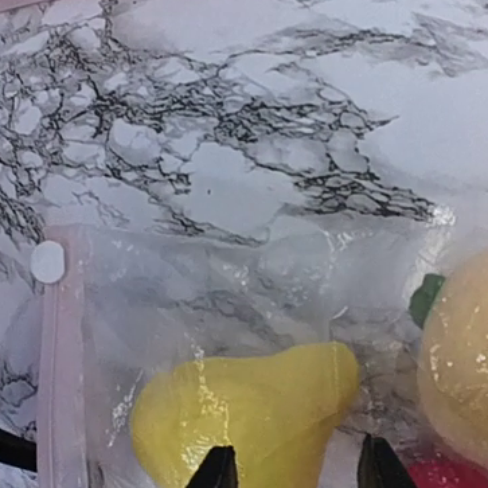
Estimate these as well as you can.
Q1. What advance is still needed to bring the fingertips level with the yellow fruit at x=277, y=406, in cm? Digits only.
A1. 4.0

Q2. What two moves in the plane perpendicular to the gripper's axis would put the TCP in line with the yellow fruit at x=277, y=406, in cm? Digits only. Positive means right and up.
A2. (-0.5, -2.6)

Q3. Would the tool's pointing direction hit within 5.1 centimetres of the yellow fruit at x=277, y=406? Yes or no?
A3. yes

